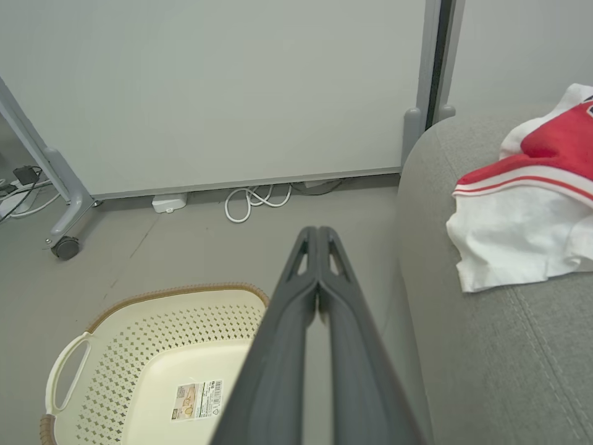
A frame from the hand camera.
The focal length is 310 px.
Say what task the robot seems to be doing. Putting clothing into a laundry basket
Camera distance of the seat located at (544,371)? Around 171 mm.
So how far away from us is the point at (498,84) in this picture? That's 627 mm.
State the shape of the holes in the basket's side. Small and round
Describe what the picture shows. A gripper points down toward a grey floor with a cream plastic basket, beside a grey upholstered seat holding a red and white cloth, with white panels and a white cable behind.
